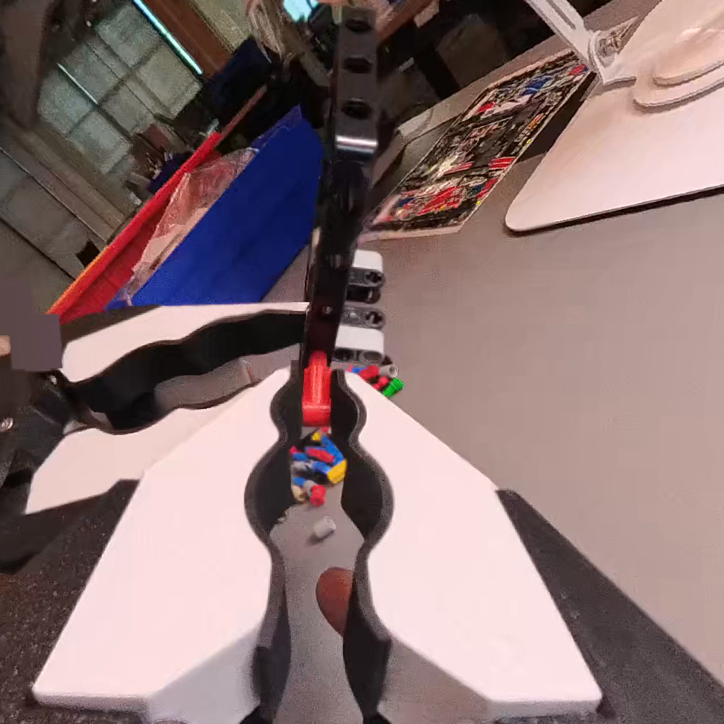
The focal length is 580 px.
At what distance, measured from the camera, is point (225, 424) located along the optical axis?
0.349 ft

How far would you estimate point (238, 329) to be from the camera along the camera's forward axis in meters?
0.178

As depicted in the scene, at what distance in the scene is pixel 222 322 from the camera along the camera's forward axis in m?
0.178

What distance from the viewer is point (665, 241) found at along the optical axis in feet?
0.821

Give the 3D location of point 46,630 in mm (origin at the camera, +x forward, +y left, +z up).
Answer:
(64, 39, -33)

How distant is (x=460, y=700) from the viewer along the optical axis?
0.062m

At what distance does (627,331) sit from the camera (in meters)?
0.228

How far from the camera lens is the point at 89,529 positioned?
80 millimetres

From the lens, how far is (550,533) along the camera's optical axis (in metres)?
0.085

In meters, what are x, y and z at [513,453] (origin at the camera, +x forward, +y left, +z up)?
(0.221, -0.056, -0.038)

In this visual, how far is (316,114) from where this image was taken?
3.811 metres
